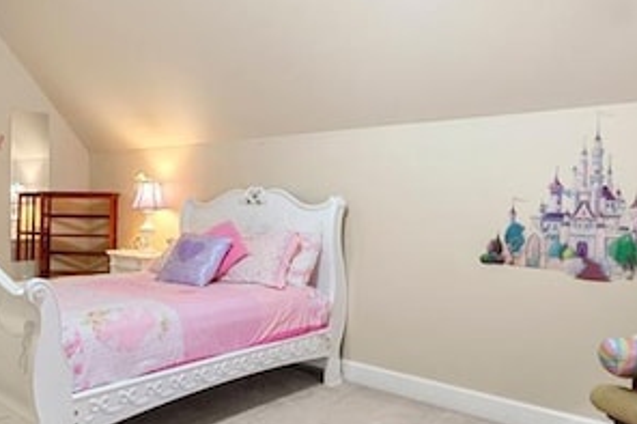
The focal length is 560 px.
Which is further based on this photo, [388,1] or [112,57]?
[112,57]

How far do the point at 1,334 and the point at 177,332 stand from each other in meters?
0.79

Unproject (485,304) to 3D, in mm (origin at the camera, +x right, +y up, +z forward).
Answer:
(849, -502, 3392)

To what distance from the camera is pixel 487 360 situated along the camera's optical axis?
133 inches

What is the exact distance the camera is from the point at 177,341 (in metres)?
2.55

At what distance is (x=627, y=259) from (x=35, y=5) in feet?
13.8

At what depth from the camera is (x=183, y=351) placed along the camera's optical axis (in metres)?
2.59

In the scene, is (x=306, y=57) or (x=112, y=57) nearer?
(x=306, y=57)

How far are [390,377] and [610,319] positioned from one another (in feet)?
3.96

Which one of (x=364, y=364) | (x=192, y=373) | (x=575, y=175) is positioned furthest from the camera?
(x=364, y=364)

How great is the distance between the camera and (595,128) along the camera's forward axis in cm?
313

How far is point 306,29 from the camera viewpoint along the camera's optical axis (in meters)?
3.38

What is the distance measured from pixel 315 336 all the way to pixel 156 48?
7.63ft

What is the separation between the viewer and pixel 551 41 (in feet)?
9.66

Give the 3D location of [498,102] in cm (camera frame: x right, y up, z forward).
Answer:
(89, 58, 330)

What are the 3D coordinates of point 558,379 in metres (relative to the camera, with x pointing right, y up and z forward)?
(1.12, -0.83, 3.18)

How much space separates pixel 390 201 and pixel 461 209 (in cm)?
42

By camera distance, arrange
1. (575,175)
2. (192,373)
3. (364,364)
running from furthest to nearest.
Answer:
(364,364), (575,175), (192,373)

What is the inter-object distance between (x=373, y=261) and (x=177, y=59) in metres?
1.97

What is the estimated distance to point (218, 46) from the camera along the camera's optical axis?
3747mm

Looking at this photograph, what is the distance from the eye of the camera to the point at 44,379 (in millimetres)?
1935

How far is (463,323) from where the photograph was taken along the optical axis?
3458 millimetres

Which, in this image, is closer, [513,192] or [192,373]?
[192,373]
